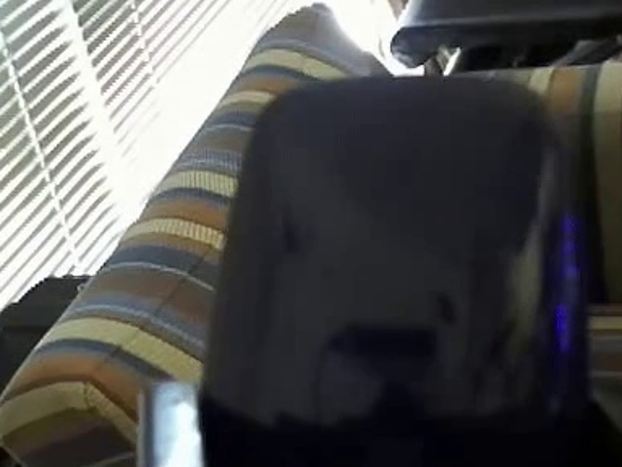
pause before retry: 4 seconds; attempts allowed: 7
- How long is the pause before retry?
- 4 seconds
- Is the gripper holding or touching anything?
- It isn't clear from the photo whether the gripper is holding or touching anything.
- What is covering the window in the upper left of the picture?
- window blinds
- The spot at pixel <515, 15> vs the spot at pixel <430, 362>: is the first one nearer the camera? Answer yes or no.
- no
- Which is nearer to the camera, would you say: the spot at pixel <387, 325> or the spot at pixel <352, 10>?
- the spot at pixel <387, 325>
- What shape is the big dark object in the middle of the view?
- rectangle with rounded corners
- Quick one: depth of the spot at pixel <405, 269>? Round it.
- 15 cm
- hey which is further back, the spot at pixel <122, 260> or the point at <387, 266>
- the spot at pixel <122, 260>
